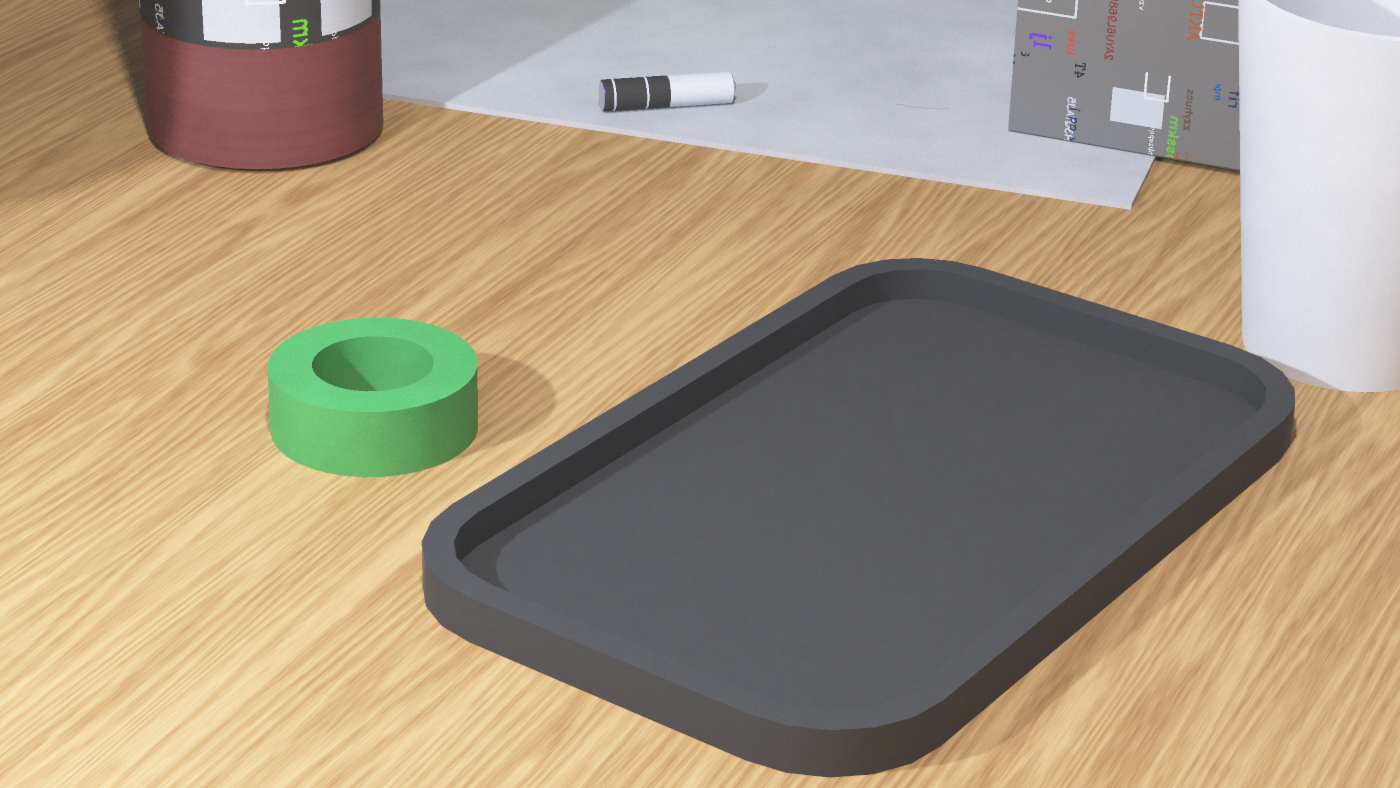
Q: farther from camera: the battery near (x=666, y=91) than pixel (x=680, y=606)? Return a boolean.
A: True
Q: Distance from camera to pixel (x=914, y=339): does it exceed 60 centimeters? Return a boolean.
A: True
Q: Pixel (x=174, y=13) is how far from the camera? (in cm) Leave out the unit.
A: 94.0
